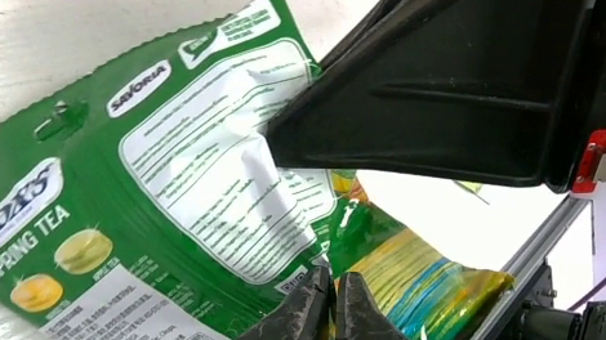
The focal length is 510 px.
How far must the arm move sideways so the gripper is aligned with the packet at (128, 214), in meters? 0.055 m to the left
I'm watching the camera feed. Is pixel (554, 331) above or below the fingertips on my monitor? below
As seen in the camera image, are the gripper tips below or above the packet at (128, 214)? below
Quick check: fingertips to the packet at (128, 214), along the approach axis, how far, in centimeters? around 0.6 cm
